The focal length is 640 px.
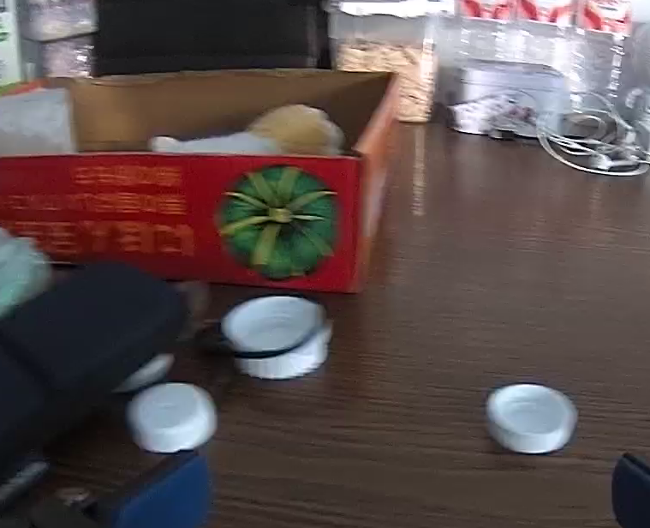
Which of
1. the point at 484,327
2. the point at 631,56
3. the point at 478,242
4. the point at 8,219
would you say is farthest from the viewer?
the point at 631,56

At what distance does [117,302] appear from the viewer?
0.802ft

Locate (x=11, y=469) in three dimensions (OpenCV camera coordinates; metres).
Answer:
(-0.110, 0.067, 0.192)

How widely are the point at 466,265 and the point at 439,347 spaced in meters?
0.085

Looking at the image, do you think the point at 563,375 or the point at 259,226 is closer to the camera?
the point at 563,375

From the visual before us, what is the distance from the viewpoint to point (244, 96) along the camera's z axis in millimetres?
507

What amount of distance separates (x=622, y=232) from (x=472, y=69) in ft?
0.818

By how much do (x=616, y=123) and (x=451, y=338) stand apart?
0.401 m

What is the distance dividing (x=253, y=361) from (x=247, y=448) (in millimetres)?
40

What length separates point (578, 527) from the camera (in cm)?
18.0

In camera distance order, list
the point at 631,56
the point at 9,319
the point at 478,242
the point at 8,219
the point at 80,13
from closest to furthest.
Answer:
the point at 9,319 → the point at 8,219 → the point at 478,242 → the point at 631,56 → the point at 80,13

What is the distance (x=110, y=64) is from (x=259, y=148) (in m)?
0.402

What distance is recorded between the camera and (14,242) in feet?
0.866

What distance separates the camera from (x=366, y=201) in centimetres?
30.6

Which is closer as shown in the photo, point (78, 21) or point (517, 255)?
point (517, 255)

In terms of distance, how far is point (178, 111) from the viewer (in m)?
0.522

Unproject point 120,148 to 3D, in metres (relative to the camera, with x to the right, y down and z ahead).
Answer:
(-0.185, -0.104, 0.547)

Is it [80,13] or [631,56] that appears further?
[80,13]

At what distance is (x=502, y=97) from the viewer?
569 mm

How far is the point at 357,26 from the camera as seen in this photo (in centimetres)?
58.8

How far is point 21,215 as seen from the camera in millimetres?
326

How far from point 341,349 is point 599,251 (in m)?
0.185

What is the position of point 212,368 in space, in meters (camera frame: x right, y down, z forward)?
(-0.048, 0.043, 0.263)
